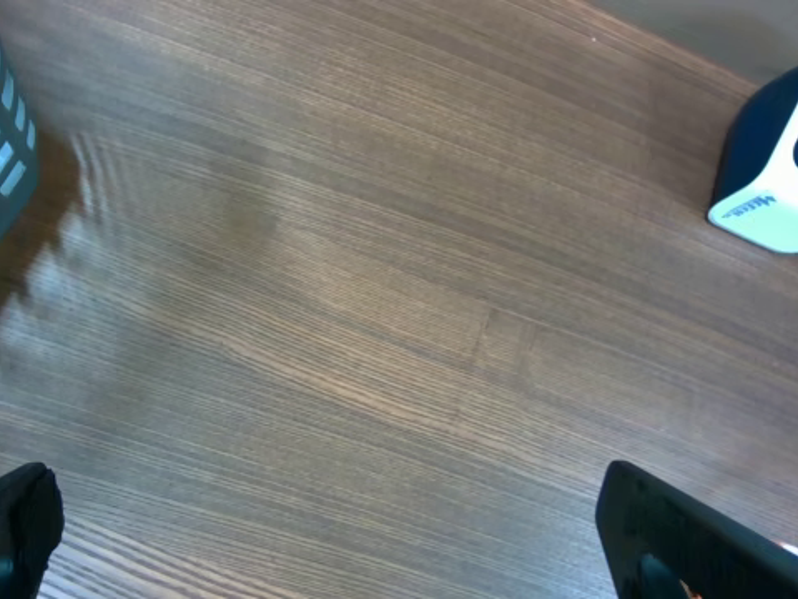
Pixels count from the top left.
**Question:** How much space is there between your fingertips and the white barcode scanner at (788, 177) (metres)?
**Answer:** 0.438 meters.

